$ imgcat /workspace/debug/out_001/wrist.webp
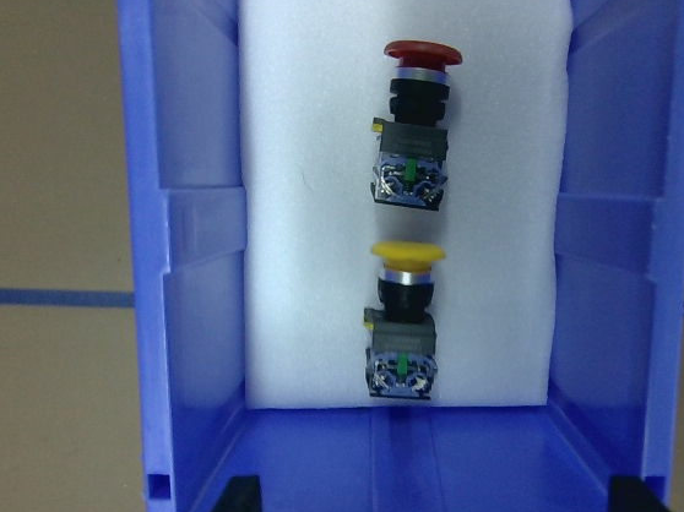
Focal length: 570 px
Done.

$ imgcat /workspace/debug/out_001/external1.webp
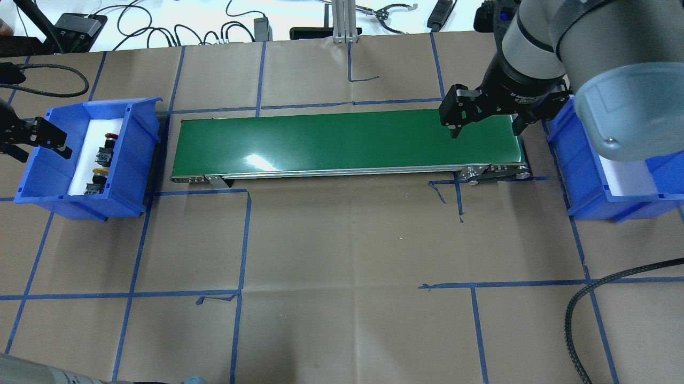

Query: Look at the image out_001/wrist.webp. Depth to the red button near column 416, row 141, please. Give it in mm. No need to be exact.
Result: 270
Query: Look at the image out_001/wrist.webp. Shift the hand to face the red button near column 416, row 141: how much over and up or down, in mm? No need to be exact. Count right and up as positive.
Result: -4, 111
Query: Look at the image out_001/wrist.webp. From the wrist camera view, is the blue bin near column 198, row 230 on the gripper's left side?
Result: yes
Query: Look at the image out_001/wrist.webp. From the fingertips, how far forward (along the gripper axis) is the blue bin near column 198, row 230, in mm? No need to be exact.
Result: 79
